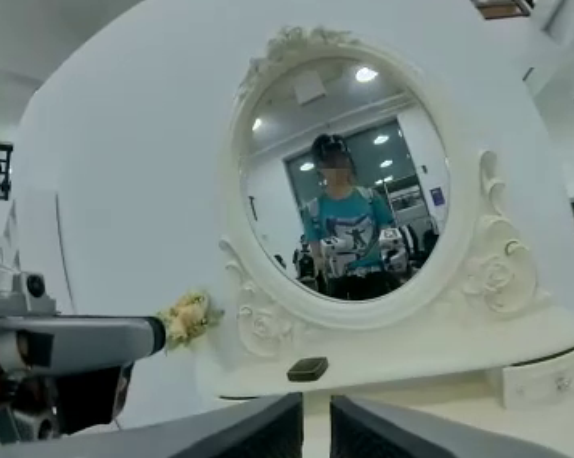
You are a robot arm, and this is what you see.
the camera and the black compact less than 48 centimetres apart? Answer yes or no.
=> Yes.
